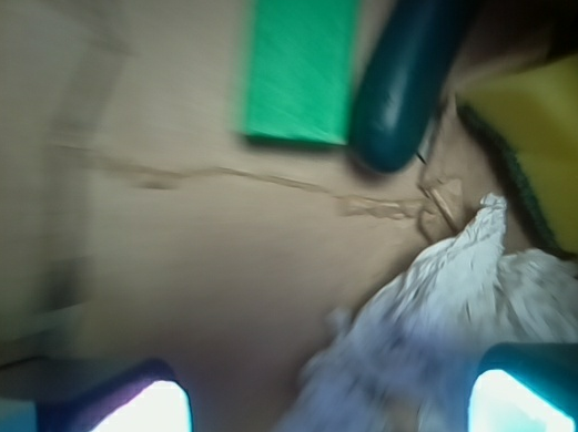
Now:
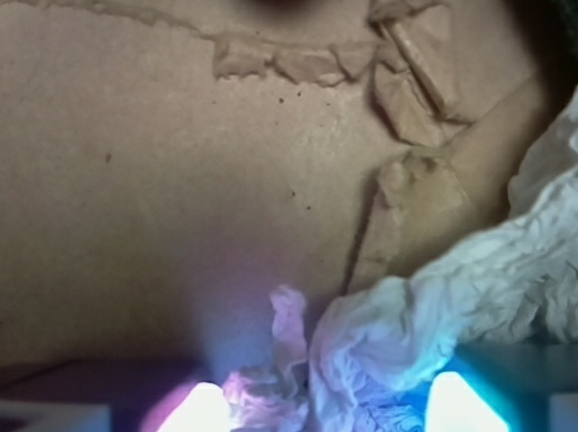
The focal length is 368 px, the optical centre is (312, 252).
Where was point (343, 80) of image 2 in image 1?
[404, 217]
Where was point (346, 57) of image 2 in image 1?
[408, 207]
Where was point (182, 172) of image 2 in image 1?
[322, 262]
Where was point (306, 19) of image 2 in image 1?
[387, 187]
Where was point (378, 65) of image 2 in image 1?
[424, 211]
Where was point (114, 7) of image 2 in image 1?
[294, 183]
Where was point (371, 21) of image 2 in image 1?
[420, 187]
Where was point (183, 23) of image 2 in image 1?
[326, 190]
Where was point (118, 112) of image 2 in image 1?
[293, 233]
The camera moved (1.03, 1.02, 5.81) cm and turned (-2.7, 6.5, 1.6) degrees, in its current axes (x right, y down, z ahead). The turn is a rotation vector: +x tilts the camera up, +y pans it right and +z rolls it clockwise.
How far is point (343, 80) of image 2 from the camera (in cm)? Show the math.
In image 1: (404, 217)
Lens distortion: small
Corrected for the turn = (404, 217) rotated by (2.7, -6.5, -1.6) degrees = (360, 198)
Parallax in y = 198 − 80 = 118 px
Pixels from centre = 198 − 252 = -54 px
Depth = (focal length × move down − pixels from centre × move ahead) ÷ parallax = (368 × 1.02 − (-54) × 5.81) ÷ 118 = (375.36 − (-313.74)) ÷ 118 = 689.1 ÷ 118 = 5.8 cm
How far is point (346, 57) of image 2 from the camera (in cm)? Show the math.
In image 1: (408, 207)
Lens distortion: small
Corrected for the turn = (408, 207) rotated by (2.7, -6.5, -1.6) degrees = (364, 188)
Parallax in y = 188 − 57 = 131 px
Pixels from centre = 188 − 252 = -64 px
Depth = (focal length × move down − pixels from centre × move ahead) ÷ parallax = (368 × 1.02 − (-64) × 5.81) ÷ 131 = (375.36 − (-371.84)) ÷ 131 = 747.2 ÷ 131 = 5.7 cm
